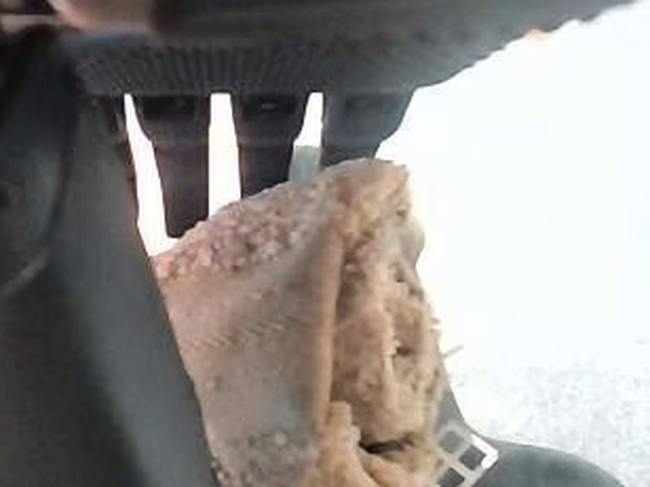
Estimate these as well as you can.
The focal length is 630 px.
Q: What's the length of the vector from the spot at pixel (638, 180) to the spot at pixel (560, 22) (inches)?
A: 26.1
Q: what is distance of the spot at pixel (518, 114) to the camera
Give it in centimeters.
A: 83.6
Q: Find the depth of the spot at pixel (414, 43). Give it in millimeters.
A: 66
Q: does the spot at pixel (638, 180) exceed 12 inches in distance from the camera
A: Yep
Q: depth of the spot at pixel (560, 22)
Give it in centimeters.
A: 6.4
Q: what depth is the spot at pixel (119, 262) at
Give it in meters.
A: 0.062
